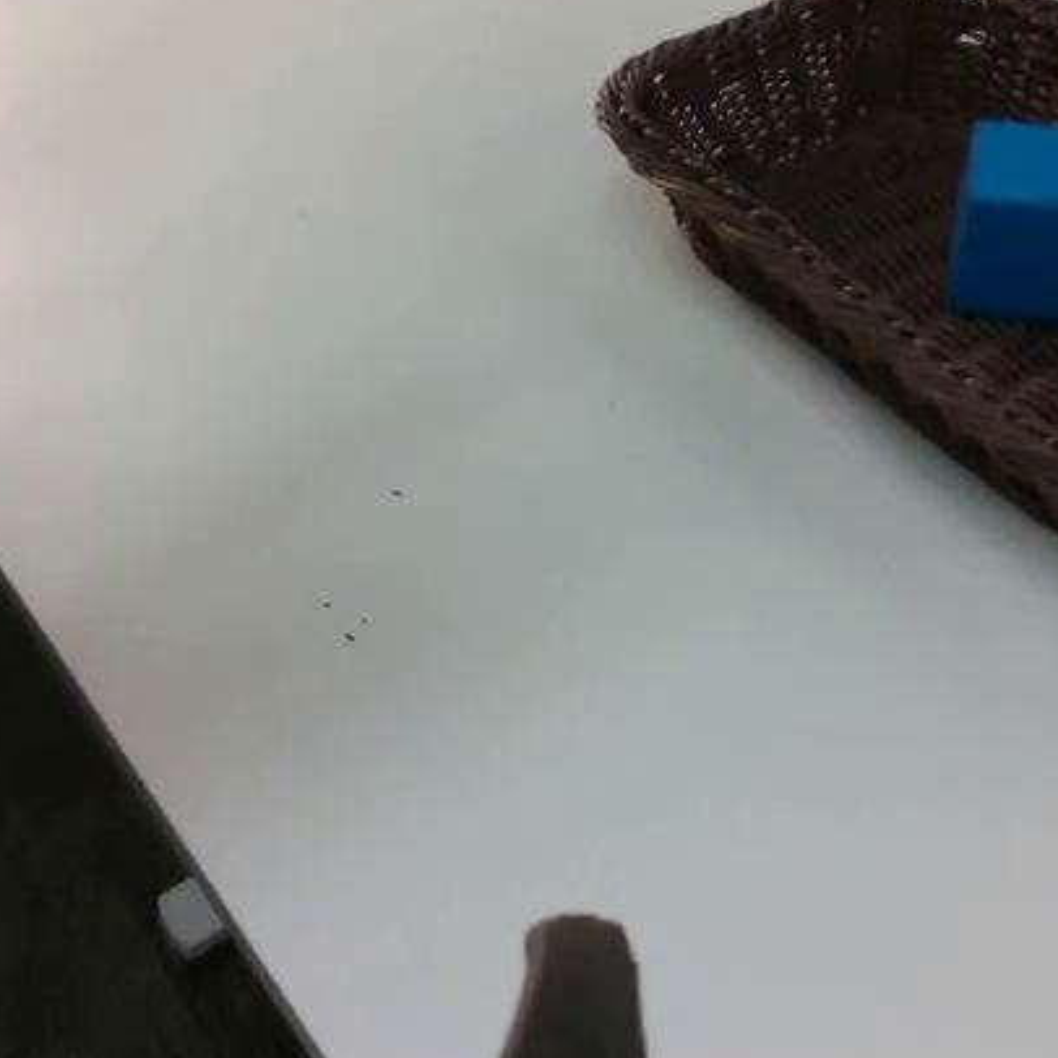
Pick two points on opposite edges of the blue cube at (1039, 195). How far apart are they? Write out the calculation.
Physical span ≈ 6.8 cm
Endpoints: (1028, 319), (1046, 127)
Span in pixels = sqrt((1046 - 1028)^2 + (319 - 127)^2) = 193 px
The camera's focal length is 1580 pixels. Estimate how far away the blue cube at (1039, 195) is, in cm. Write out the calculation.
Distance from the camera = focal length * physical span / span in pixels = 1580 * 6.8 / 193 = 55.7 cm
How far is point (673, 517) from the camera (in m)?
0.552
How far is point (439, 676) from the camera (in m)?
0.512
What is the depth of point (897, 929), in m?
0.439
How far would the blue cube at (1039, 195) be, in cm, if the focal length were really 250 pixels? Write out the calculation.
Distance from the camera = focal length * physical span / span in pixels = 250 * 6.8 / 193 = 8.8 cm
